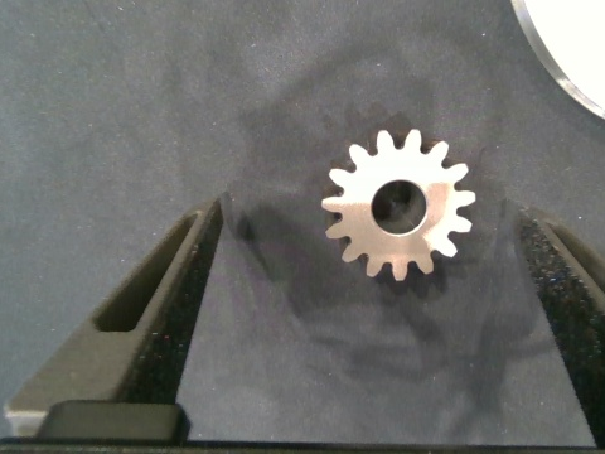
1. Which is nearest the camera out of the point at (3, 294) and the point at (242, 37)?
point at (242, 37)
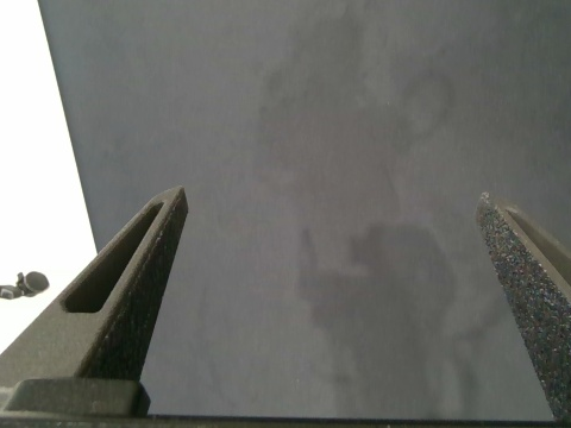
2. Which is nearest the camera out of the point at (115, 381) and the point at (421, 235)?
point at (115, 381)
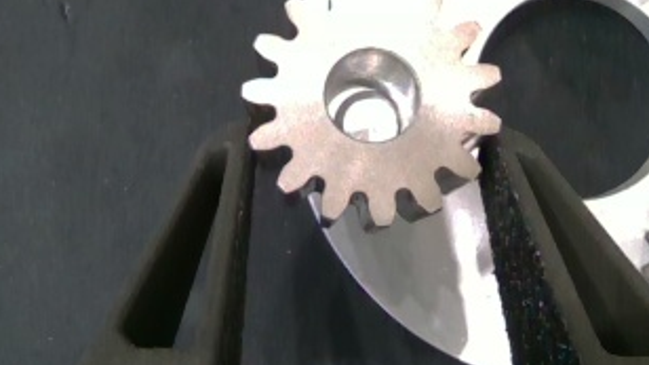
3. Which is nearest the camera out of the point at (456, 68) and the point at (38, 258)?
point at (456, 68)
